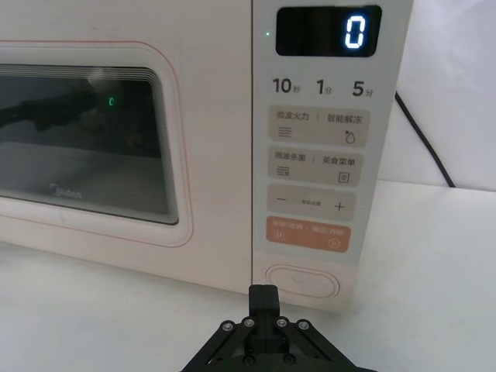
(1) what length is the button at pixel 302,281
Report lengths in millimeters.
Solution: 57 mm
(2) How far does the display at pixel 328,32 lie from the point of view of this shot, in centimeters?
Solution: 15.5 cm
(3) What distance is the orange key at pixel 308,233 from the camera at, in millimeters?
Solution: 214 mm
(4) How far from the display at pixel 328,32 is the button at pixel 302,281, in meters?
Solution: 0.173 m
